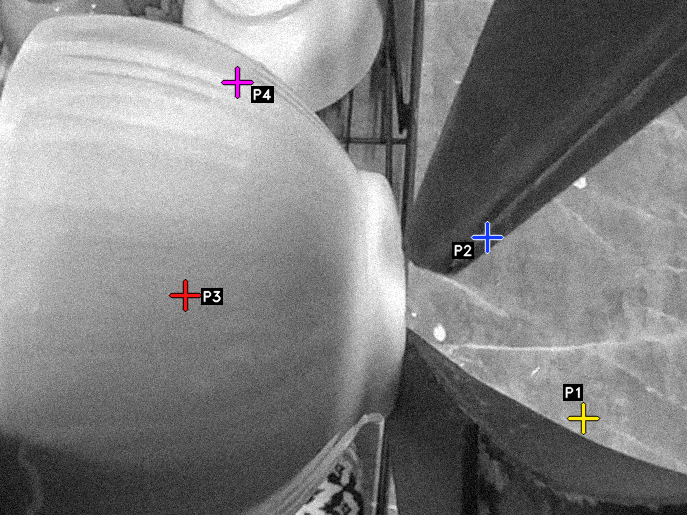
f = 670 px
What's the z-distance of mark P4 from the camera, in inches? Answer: 4.3 in
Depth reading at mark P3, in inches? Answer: 3.6 in
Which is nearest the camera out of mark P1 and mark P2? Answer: Mark P2
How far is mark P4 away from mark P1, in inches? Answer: 10.3 in
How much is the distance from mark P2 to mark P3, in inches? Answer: 1.8 in
